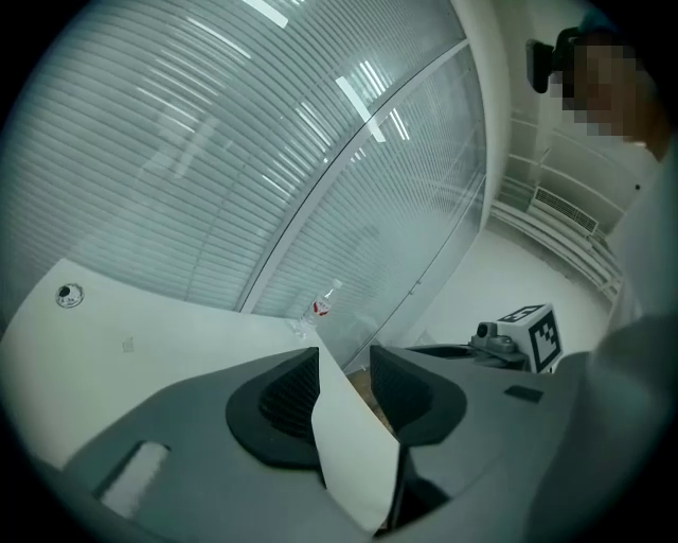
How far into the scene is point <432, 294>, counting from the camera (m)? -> 1.78 m, roughly.
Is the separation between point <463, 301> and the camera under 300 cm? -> Yes
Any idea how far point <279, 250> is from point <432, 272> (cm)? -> ~136 cm
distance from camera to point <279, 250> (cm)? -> I'd say 41 cm.
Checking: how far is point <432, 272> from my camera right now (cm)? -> That's 133 cm.
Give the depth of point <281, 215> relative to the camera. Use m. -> About 0.40 m.
